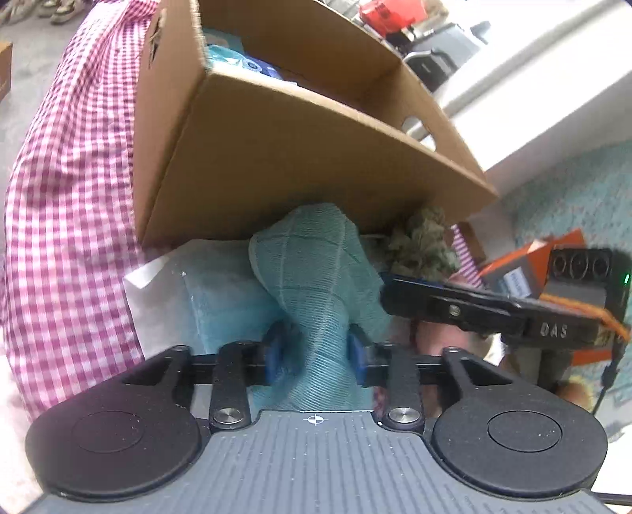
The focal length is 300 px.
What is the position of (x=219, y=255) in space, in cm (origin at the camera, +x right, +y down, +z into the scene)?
(-5.4, -0.3, 15.8)

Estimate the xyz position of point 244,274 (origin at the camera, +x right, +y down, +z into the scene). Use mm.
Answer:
(-41, 8, 163)

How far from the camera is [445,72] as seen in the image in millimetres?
1017

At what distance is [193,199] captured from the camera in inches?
4.87

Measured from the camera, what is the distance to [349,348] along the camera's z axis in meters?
0.133

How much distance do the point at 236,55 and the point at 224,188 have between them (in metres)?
0.171

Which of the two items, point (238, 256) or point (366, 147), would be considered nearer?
point (366, 147)

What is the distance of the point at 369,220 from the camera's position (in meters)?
0.223

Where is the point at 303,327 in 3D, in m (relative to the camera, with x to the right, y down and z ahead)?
(-0.007, 0.031, 0.139)

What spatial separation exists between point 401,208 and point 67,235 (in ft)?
0.740

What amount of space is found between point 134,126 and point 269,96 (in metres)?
0.137

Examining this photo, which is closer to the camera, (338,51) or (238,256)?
(238,256)

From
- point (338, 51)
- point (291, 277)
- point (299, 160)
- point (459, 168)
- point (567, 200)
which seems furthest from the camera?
point (567, 200)

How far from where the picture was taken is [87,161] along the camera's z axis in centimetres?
13.2

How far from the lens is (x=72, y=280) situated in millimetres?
109

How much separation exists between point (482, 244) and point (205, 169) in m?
1.504

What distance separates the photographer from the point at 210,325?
13.9 cm

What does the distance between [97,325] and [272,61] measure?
0.357m

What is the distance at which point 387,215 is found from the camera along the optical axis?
0.227 meters

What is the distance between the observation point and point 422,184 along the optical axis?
0.634 ft

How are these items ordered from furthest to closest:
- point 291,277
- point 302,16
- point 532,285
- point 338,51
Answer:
point 532,285 > point 338,51 > point 302,16 > point 291,277

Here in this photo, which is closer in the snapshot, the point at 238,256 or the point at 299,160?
the point at 299,160

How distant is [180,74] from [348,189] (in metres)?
0.111
